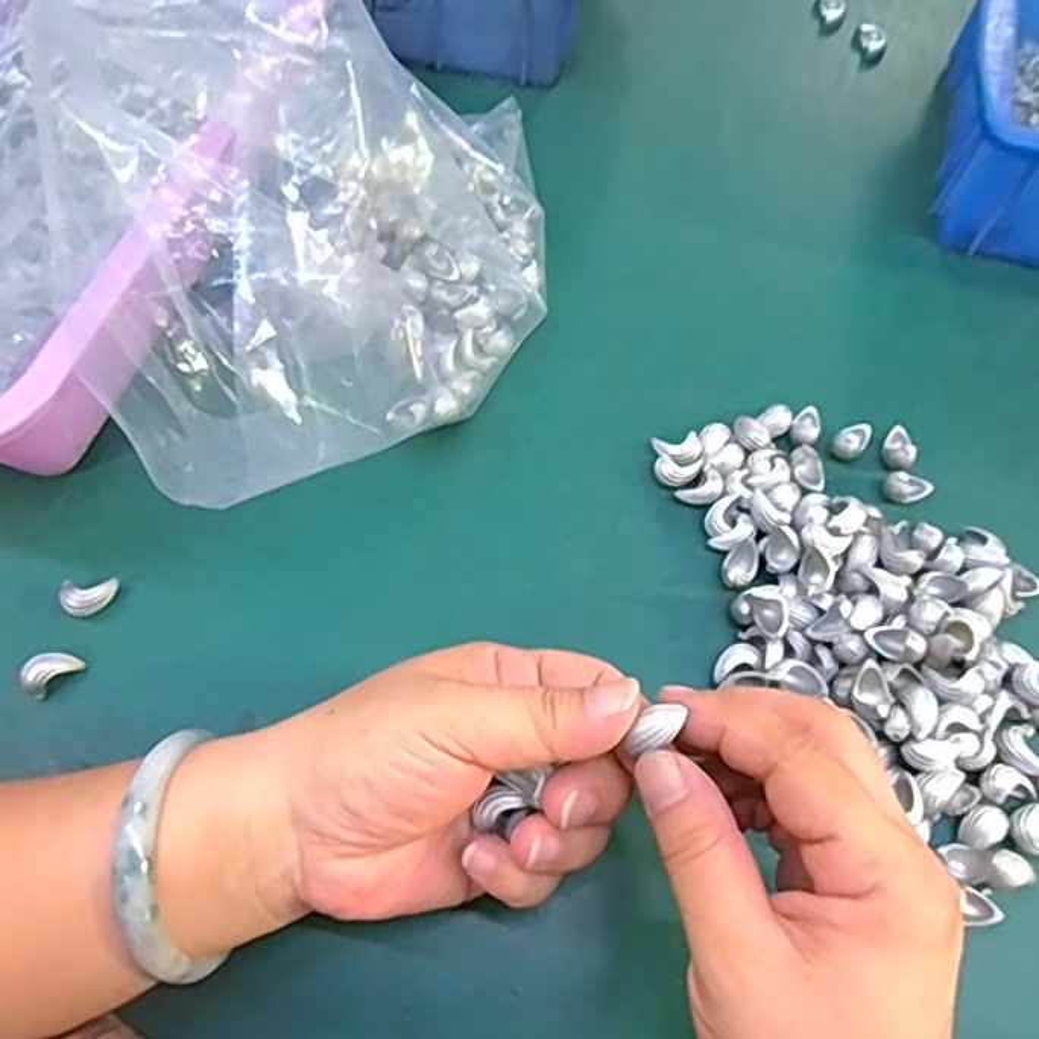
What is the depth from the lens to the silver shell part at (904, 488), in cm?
35.3
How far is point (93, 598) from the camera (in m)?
0.315
